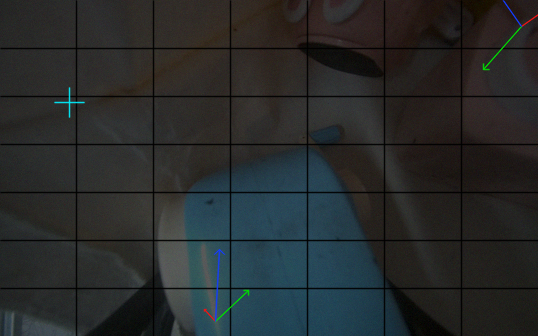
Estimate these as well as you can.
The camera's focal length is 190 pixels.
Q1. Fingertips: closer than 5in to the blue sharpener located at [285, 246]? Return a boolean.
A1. True

